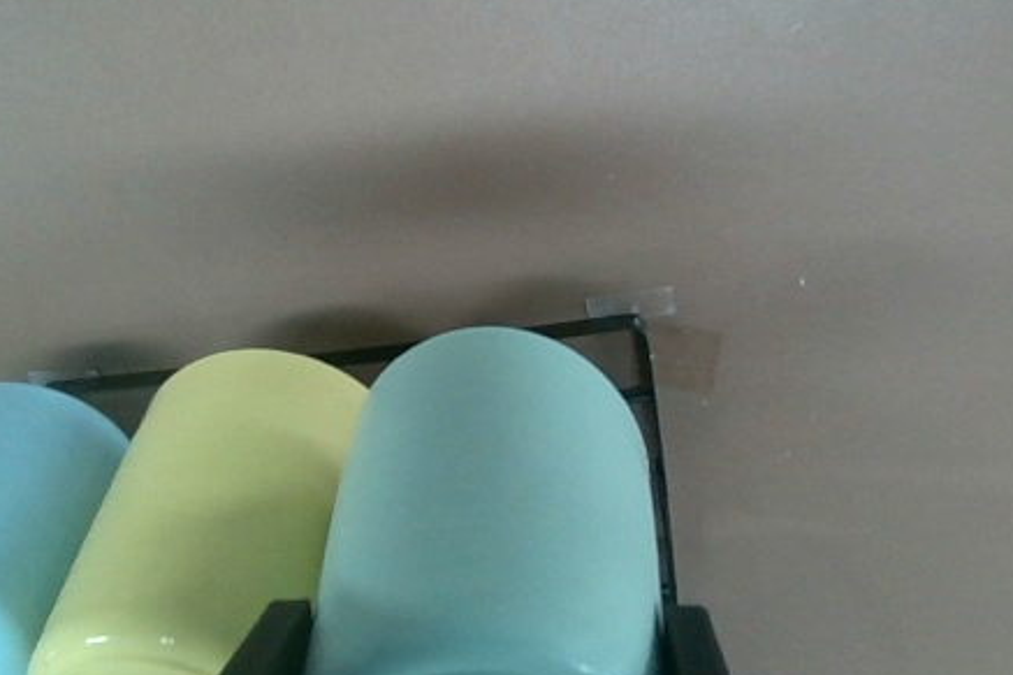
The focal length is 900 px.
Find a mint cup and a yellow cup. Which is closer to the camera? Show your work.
Mint cup: pixel (478, 571), depth ~ 13.4 cm
Yellow cup: pixel (198, 536), depth ~ 18.3 cm
Comparison: 13.4 < 18.3
Closer to the camera: mint cup
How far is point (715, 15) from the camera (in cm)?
28.4
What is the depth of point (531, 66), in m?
0.290
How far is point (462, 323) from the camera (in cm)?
31.8
